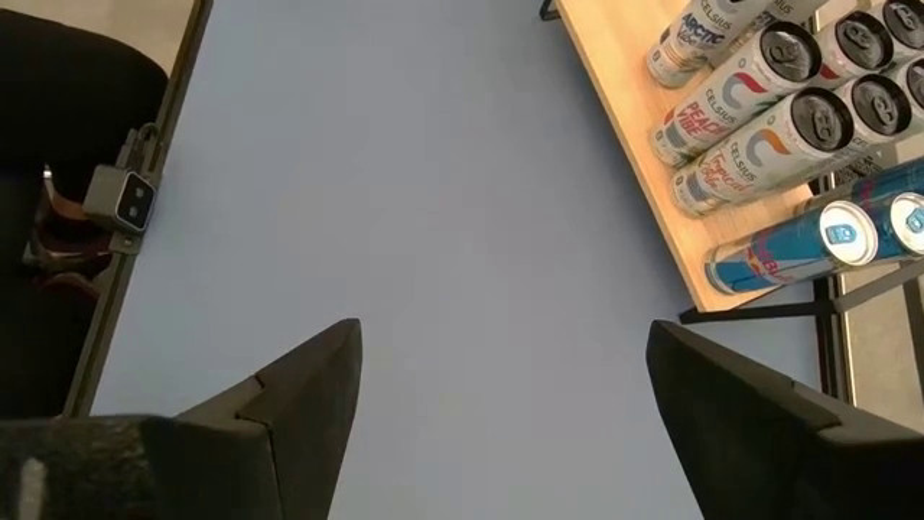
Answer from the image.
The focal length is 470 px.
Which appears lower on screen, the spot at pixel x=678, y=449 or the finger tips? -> the spot at pixel x=678, y=449
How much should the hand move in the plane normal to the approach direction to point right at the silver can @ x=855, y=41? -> 0.296 m to the right / 0.092 m up
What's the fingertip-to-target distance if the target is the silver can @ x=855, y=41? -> 0.441 m
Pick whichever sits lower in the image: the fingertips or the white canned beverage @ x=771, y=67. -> the fingertips
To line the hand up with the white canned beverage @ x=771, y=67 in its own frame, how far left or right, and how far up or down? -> 0.218 m to the right / 0.072 m up
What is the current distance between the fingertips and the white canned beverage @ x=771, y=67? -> 0.367 m
